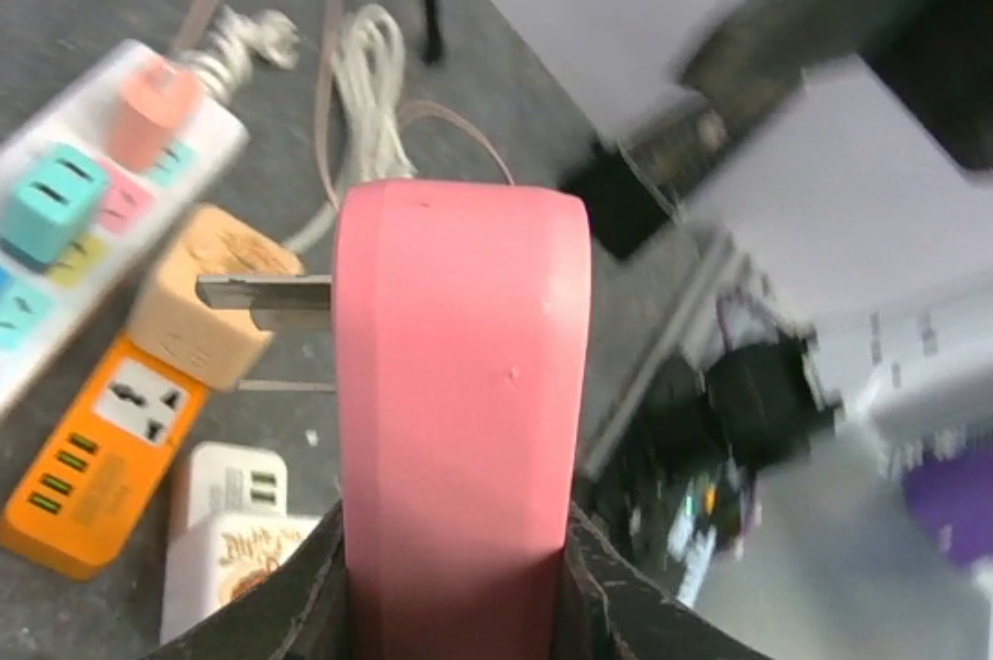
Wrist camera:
Range to the plug at column 158, row 94 in cm? Answer in JSON. Answer: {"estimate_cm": 39.0}
Whats the length of the orange socket strip at column 94, row 475
In cm, please. Answer in JSON. Answer: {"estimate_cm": 10.5}
What is the real-world size of the plug at column 158, row 94 at its longest in cm? Answer in JSON. Answer: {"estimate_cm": 5.6}
Quick check: width of the orange socket strip at column 94, row 475 in cm? Answer in JSON. Answer: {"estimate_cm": 4.9}
What is the true 3D distance from the orange socket strip at column 94, row 475 to the plug at column 158, row 94 in cm? Answer in JSON. Answer: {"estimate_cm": 19.0}
